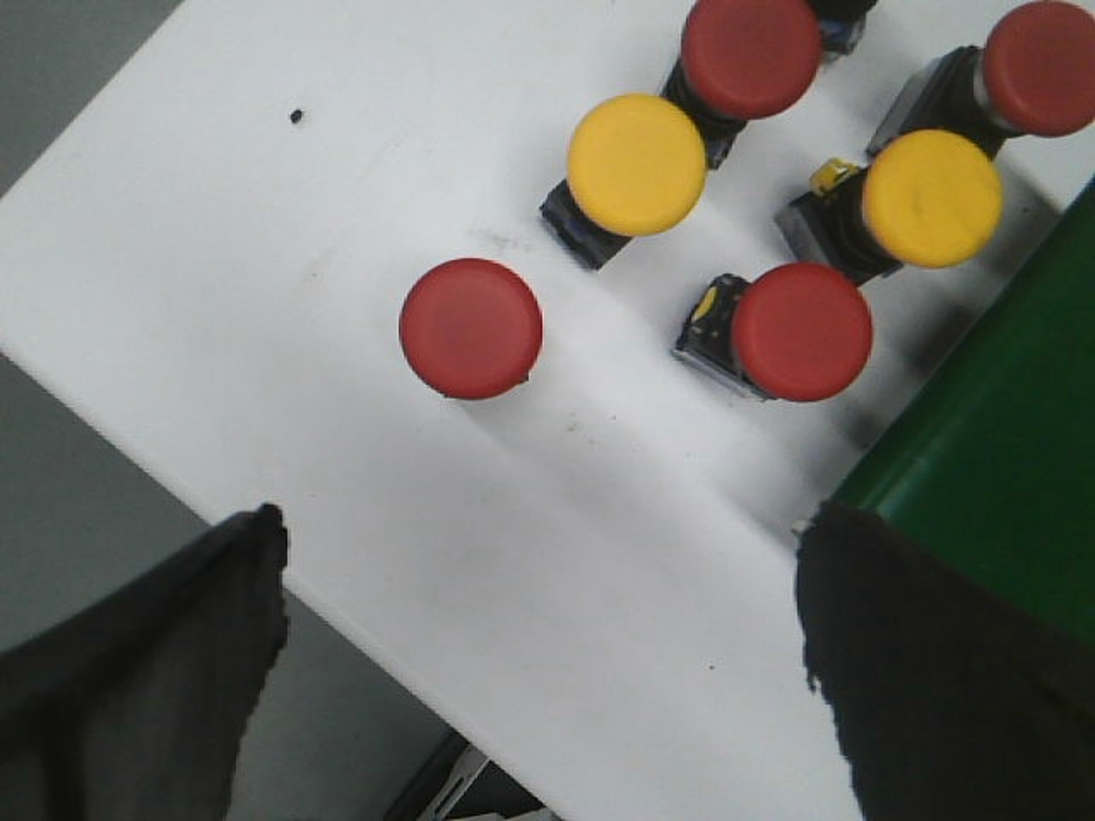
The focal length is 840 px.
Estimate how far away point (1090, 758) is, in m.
0.064
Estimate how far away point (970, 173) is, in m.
0.232
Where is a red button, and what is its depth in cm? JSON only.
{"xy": [469, 324], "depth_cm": 22.1}
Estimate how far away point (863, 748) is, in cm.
10.0
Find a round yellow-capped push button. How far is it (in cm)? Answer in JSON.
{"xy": [637, 163], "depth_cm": 22.5}
